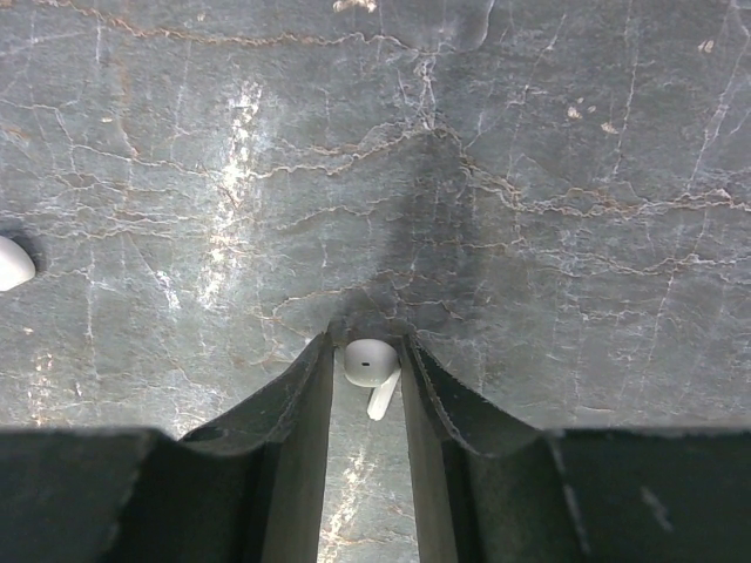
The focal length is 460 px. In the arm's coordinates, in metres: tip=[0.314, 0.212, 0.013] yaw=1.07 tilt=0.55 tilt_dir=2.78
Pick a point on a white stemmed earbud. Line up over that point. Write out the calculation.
White stemmed earbud: pixel (372, 371)
Where the gripper would land: (367, 346)
Gap right in the image ≈ 0.002 m
Gap up in the image ≈ -0.007 m
Image right, in the arm's axes = (cos(yaw), sin(yaw)) = (cos(1.07), sin(1.07)) = (0.480, 0.877)
Image up, in the arm's axes = (-sin(yaw), cos(yaw)) = (-0.877, 0.480)
Move = gap right × image right + gap up × image up = 0.002 × (0.480, 0.877) + (-0.007) × (-0.877, 0.480) = (0.007, -0.002) m
Target = tip + move = (0.314, 0.212) + (0.007, -0.002) = (0.321, 0.210) m
Distance to move = √(0.007² + (-0.002)²) = 0.007 m
Lined up before moving (within 0.02 m)? 0.007 < 0.02, so yes
